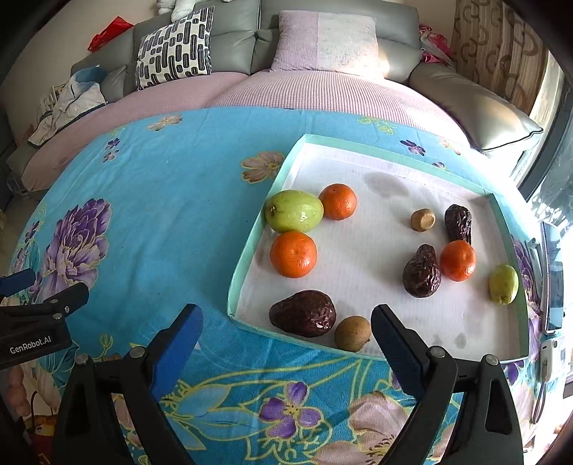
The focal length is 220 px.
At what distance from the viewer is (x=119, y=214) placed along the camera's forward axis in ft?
0.73

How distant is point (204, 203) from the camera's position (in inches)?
8.98

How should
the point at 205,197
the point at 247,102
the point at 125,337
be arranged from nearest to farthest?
the point at 125,337 → the point at 205,197 → the point at 247,102

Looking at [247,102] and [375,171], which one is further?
[247,102]

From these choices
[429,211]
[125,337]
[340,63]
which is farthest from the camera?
[340,63]

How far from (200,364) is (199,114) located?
17.73 inches

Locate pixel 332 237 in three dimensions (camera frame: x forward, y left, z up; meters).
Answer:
(0.198, -0.043, 0.008)

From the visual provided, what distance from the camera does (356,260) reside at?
0.18 m

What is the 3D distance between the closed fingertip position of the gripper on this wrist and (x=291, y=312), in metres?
0.008

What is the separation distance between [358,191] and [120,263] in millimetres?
272

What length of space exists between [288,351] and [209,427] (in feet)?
0.28

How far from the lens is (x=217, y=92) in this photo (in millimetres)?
570

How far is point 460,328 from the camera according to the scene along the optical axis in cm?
14.3

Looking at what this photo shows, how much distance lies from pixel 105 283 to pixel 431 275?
0.30m

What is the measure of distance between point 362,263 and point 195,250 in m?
0.15

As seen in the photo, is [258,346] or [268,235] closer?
[258,346]

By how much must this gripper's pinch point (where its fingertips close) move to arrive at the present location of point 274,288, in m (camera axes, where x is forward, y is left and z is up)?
(0.043, 0.010, 0.002)

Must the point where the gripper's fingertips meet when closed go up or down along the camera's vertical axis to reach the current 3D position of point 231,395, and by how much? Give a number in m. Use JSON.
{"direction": "down", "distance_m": 0.068}

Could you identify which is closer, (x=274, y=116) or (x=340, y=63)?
(x=274, y=116)

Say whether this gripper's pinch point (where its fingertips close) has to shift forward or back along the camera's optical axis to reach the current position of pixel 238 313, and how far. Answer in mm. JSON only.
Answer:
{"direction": "forward", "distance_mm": 31}

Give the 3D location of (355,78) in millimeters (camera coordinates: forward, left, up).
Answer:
(522, -224, 534)

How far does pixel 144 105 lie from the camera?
1.605 feet

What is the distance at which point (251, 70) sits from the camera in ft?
2.50

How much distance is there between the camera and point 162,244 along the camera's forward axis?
0.20 meters

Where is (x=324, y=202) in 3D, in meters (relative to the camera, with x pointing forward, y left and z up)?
(0.195, -0.036, 0.039)

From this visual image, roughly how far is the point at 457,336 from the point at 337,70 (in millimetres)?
813

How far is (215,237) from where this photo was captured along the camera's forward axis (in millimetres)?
202
